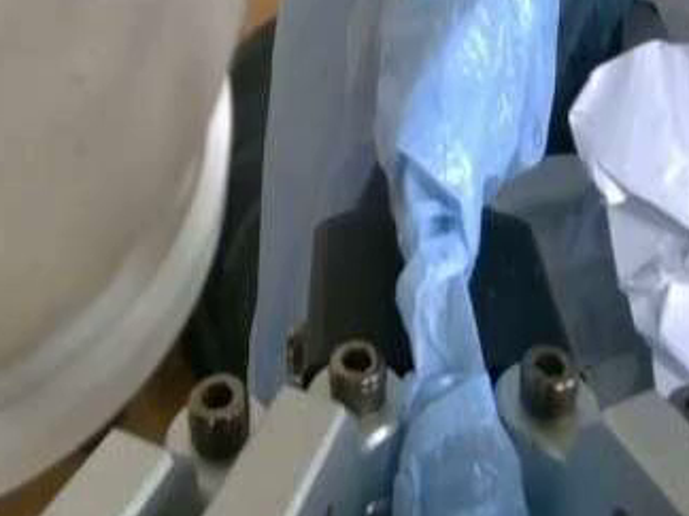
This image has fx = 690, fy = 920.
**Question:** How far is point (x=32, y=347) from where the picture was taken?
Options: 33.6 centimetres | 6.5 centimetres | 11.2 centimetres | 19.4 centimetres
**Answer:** 33.6 centimetres

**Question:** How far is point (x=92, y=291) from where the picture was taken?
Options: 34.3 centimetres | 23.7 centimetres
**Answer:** 34.3 centimetres

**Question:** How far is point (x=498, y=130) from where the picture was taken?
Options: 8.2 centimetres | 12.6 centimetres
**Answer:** 12.6 centimetres

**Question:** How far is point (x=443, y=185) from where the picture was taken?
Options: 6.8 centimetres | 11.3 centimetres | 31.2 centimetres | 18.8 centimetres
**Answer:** 11.3 centimetres

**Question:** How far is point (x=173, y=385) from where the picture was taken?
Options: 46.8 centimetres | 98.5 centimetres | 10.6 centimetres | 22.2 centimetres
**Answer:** 46.8 centimetres

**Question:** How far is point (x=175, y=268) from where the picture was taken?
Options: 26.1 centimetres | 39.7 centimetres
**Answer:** 39.7 centimetres

